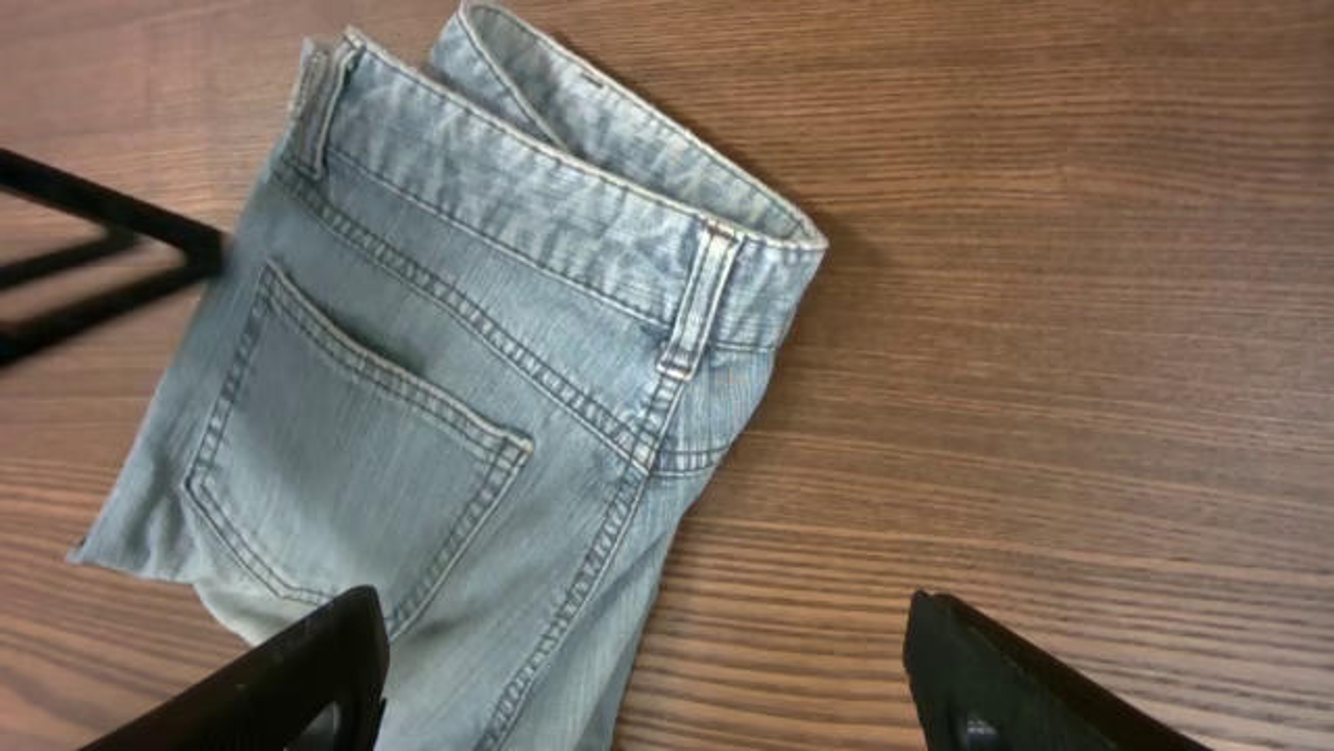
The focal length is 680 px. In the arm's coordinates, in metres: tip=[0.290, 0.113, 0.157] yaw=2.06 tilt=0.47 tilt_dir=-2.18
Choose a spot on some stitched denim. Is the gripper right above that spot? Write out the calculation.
Stitched denim: at (461, 389)
Spot straight below the gripper: (761, 457)
Error right in the picture ≈ -0.106 m
Error up in the picture ≈ 0.026 m
Picture right, in the arm's axes = (cos(yaw), sin(yaw)) = (cos(2.06), sin(2.06)) = (-0.470, 0.883)
Picture up, in the arm's axes = (-sin(yaw), cos(yaw)) = (-0.883, -0.470)
Move = error right · picture right + error up · picture up = -0.106 · (-0.470, 0.883) + 0.026 · (-0.883, -0.470) = (0.027, -0.106) m
Goal = tip + move = (0.290, 0.113) + (0.027, -0.106) = (0.317, 0.007) m
Length of the move = √(0.027² + (-0.106)²) = 0.109 m
Lined up (within 0.02 m)? 0.109 ≥ 0.02, so no
